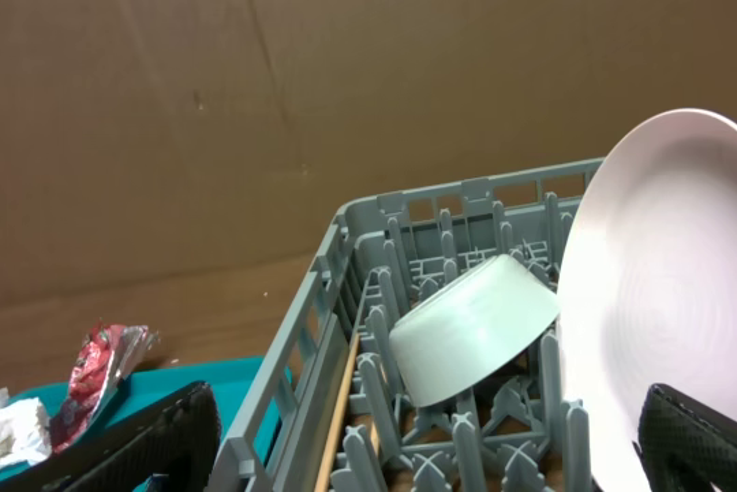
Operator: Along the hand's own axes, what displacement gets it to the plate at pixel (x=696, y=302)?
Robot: 124mm right, 38mm down and 103mm forward
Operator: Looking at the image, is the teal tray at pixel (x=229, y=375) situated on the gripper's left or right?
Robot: left
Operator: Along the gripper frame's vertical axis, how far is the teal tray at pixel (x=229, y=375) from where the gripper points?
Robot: 202mm down
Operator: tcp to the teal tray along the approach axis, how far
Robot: approximately 240mm
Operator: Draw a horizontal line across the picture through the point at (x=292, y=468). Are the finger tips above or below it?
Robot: above
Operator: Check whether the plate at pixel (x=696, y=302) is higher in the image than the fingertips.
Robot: yes
